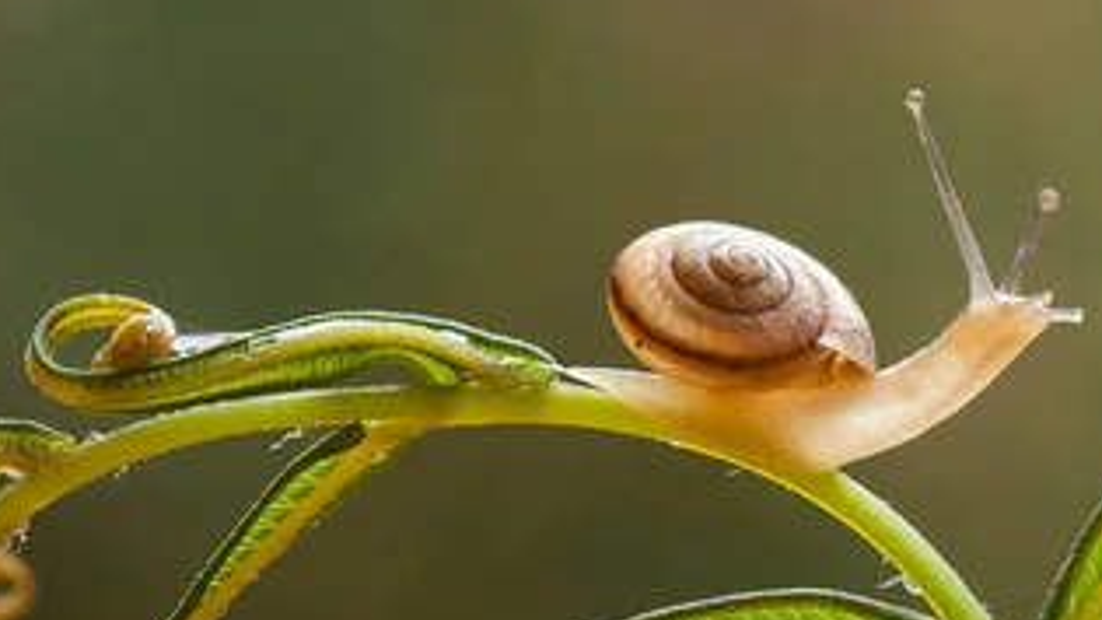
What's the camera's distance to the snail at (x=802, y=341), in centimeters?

About 13.8 cm.

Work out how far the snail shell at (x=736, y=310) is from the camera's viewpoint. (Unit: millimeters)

The snail shell at (x=736, y=310) sits about 137 mm away.

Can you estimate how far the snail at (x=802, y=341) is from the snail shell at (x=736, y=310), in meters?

0.003 m

